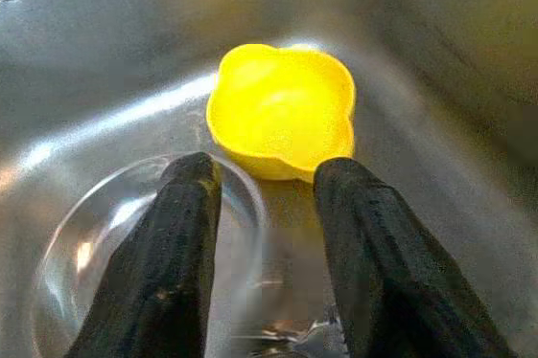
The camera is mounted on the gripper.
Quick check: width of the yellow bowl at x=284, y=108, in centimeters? About 10.3 centimeters.
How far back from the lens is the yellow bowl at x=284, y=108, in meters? About 0.302 meters.
